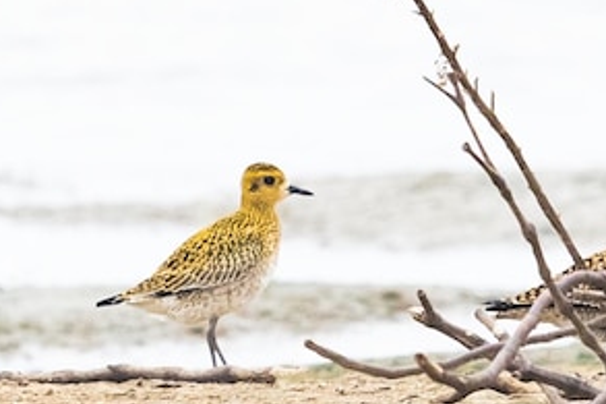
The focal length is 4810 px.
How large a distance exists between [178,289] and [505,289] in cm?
459

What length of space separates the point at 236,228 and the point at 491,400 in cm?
574

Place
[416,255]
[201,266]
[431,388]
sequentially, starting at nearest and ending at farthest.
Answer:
[431,388], [201,266], [416,255]

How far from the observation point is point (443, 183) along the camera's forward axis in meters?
29.5

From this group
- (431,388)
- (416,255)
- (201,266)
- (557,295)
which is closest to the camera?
(557,295)

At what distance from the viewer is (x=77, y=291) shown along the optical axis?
2365 cm

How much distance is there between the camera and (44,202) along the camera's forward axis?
30525 millimetres

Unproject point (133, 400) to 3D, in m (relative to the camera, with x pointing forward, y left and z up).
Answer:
(14.78, 0.52, -0.61)

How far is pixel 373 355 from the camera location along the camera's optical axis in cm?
2034

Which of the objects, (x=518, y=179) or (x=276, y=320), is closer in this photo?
(x=276, y=320)

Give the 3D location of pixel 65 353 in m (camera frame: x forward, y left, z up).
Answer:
(20.88, 1.03, -0.65)

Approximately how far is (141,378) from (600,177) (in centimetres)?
1411

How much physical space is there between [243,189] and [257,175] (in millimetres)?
89

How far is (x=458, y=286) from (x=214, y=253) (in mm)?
4404

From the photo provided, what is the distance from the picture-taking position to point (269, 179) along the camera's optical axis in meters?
20.7

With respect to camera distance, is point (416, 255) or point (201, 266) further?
point (416, 255)

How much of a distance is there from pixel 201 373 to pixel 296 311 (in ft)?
22.3

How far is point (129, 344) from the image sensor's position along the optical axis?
21.4 meters

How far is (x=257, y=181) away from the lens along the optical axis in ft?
67.6

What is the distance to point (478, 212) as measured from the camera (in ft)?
91.6

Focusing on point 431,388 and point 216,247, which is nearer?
point 431,388

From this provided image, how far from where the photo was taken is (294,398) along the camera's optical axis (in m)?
14.8

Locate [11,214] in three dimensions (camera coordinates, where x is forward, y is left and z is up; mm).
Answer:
(29591, 1789, -76)
